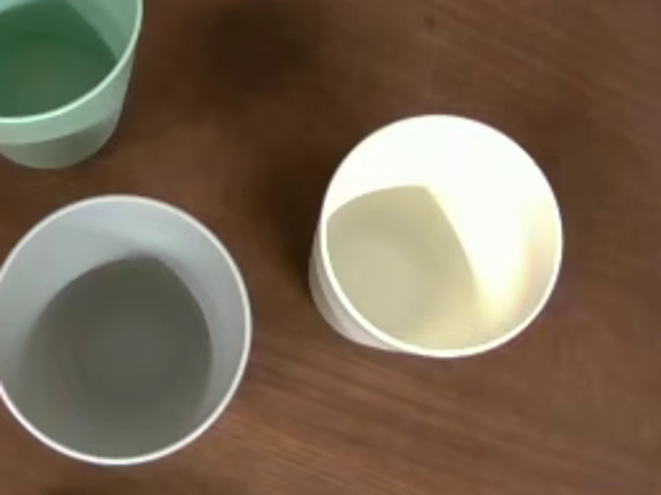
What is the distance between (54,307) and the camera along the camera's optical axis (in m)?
0.29

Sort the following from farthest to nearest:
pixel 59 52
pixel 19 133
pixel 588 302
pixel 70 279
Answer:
pixel 588 302, pixel 59 52, pixel 70 279, pixel 19 133

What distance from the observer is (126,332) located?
1.031ft

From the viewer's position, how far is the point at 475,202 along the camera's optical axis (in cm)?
30.6

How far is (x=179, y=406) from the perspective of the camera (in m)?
0.31

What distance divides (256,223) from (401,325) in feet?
0.23

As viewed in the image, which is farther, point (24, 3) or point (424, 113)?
point (424, 113)

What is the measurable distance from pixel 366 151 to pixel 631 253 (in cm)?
15.8

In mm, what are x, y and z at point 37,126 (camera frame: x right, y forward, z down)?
(-92, 252, -38)

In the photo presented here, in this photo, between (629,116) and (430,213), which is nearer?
(430,213)

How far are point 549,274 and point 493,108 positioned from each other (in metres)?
0.12

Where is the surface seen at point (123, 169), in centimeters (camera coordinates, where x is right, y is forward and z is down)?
(-8.4, 33.1, -3.2)

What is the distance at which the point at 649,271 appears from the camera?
365 mm

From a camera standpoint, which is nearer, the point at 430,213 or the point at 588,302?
the point at 430,213

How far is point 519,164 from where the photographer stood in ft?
0.89

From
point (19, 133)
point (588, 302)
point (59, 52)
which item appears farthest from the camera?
point (588, 302)

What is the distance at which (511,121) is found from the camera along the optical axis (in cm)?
36.8

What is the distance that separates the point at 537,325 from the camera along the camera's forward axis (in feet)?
1.15

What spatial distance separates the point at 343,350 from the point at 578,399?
99 millimetres

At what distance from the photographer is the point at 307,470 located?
0.32 meters

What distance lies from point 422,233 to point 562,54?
11.2 cm

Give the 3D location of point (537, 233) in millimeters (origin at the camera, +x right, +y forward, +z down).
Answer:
(66, 276, -5)

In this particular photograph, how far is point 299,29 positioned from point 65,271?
0.15 meters
